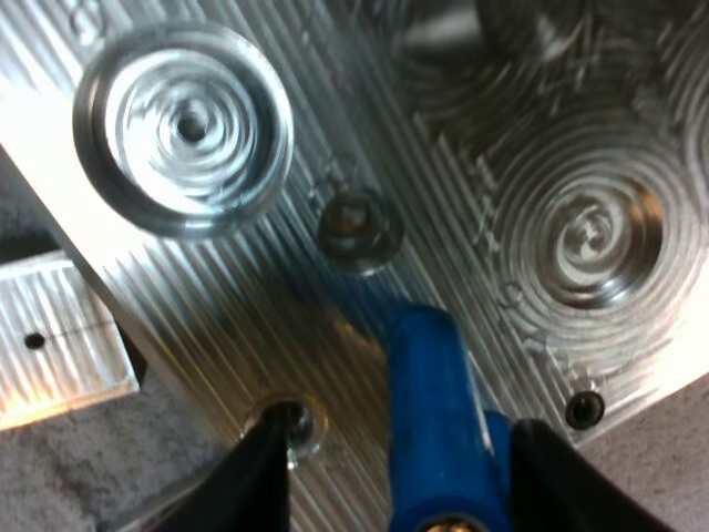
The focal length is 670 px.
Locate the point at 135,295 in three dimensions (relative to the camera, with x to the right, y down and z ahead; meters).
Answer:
(-0.046, 0.004, 0.138)

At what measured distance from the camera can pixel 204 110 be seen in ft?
0.44

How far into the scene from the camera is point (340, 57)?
0.433ft

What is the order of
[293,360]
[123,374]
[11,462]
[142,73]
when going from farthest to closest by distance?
1. [11,462]
2. [123,374]
3. [293,360]
4. [142,73]

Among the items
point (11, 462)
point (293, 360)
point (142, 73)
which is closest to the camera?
point (142, 73)

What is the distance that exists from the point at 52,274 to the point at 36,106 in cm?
4.9

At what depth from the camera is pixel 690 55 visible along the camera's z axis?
0.476 ft

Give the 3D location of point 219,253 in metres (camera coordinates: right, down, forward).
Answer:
(-0.029, -0.005, 0.139)

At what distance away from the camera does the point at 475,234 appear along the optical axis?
0.15 m

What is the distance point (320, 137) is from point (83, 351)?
0.272 ft

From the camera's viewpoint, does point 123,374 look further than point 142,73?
Yes

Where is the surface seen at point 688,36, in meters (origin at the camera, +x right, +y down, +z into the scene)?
(0.069, -0.051, 0.144)

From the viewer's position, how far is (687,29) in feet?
0.47

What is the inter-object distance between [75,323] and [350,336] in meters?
0.07

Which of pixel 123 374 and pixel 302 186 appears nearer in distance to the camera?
pixel 302 186

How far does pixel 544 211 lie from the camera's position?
0.15m

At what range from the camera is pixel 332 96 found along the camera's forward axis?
0.439ft

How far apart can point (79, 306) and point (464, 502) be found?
0.11 m

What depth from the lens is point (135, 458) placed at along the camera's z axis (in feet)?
0.69

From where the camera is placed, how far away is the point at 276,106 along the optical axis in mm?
133

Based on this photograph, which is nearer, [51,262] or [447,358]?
[447,358]

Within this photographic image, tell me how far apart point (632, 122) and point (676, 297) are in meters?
0.04

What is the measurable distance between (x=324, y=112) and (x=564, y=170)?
0.05 meters
